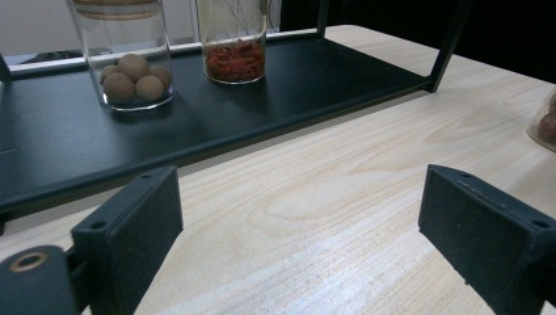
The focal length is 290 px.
**Would the test x > width / 2 evaluate to true for the shorter jar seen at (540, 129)?
A. no
B. yes**
B

**If y increases upward from the bottom of the image, is the y of the shorter jar minus the y of the red crumbly content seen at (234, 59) negative or positive?
A. positive
B. negative**
B

**With y measured upward from the image's bottom edge, which of the red crumbly content or the shorter jar comes first when sorting by y ascending?
A. the shorter jar
B. the red crumbly content**
A

**To carry something from the shorter jar over to the red crumbly content, which direction in the camera image does the arm travel, left or right?
A. left
B. right**
A

